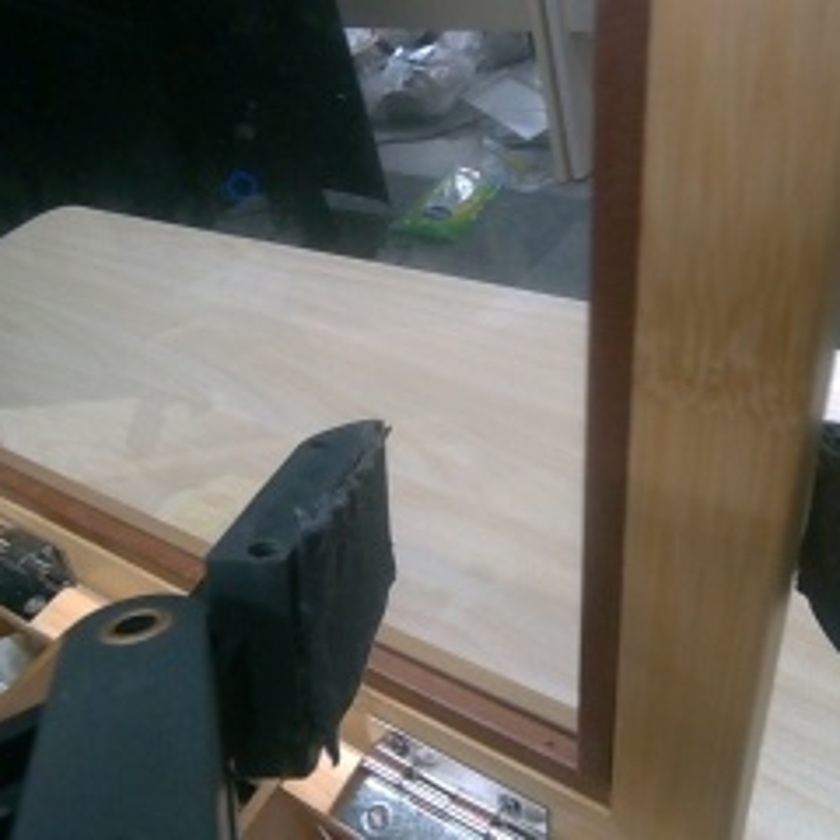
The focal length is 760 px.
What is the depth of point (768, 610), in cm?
7.2
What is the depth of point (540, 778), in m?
0.119
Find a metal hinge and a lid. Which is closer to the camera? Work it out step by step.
Metal hinge: at (19, 575), depth ≈ 19.2 cm
Lid: at (624, 638), depth ≈ 9.7 cm
Depths: 9.7 < 19.2
Answer: lid
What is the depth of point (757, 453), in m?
0.064
